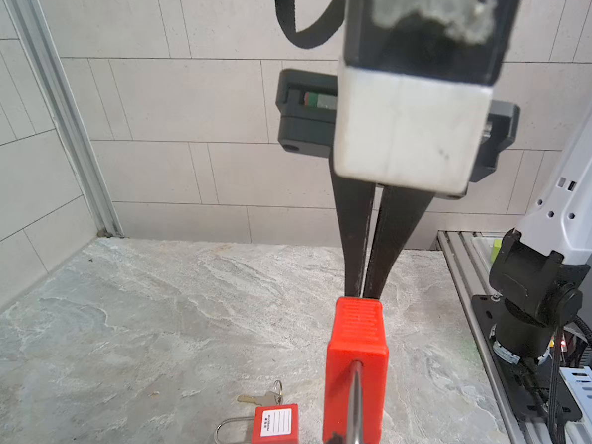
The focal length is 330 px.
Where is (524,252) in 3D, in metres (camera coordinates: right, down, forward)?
(0.253, 0.031, 0.334)

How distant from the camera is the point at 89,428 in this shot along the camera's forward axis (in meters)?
0.377

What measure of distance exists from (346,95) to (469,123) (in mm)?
26

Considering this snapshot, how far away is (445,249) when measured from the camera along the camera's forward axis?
2.032 feet

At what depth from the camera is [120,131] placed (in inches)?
28.72

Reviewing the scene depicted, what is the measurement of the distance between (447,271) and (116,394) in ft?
1.703

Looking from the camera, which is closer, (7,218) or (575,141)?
(575,141)

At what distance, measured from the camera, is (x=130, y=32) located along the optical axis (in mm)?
651

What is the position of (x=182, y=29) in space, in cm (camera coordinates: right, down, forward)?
(-18.4, -29.8, 63.4)

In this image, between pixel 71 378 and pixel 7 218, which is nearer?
pixel 71 378

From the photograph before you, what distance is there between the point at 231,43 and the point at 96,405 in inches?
21.46

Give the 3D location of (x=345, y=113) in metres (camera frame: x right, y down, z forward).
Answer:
(0.011, -0.021, 0.072)

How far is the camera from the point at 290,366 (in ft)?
1.375

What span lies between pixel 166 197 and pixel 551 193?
0.707 metres

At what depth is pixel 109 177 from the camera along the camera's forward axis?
778mm

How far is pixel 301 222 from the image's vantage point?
0.740 metres

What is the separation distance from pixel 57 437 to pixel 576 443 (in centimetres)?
54.7

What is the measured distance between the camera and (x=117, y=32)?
0.654 meters

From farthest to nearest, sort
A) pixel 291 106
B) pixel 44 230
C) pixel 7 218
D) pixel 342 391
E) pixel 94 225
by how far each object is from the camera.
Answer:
1. pixel 94 225
2. pixel 44 230
3. pixel 7 218
4. pixel 291 106
5. pixel 342 391

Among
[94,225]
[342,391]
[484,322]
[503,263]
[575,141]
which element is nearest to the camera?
[342,391]

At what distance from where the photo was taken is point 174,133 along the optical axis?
2.332 feet

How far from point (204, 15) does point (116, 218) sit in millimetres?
446

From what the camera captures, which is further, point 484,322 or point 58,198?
point 58,198
